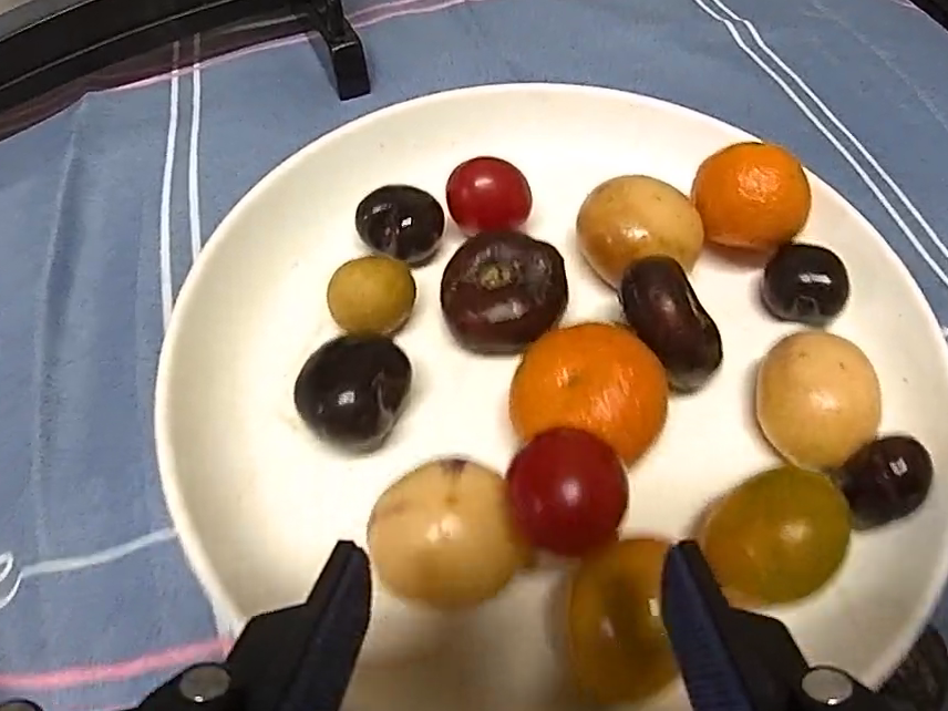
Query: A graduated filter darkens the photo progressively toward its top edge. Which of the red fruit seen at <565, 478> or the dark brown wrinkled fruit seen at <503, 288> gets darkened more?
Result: the dark brown wrinkled fruit
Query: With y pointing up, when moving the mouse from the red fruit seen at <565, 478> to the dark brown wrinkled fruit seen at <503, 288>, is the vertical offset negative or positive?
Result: positive
